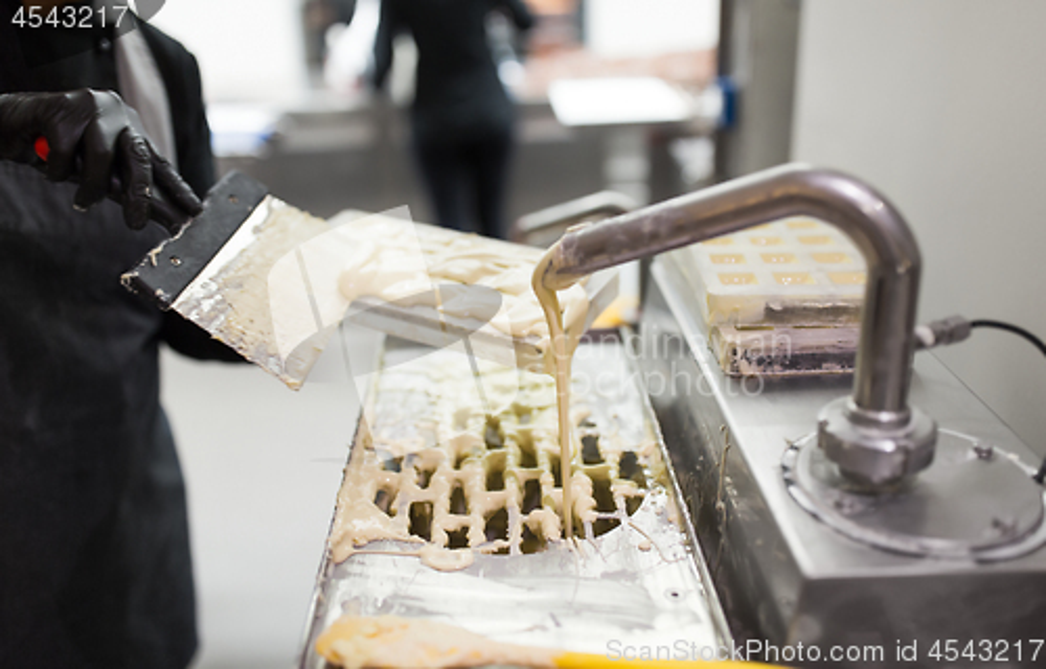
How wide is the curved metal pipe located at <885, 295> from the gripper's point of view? ~27 cm
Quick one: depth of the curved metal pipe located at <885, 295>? ~81 cm
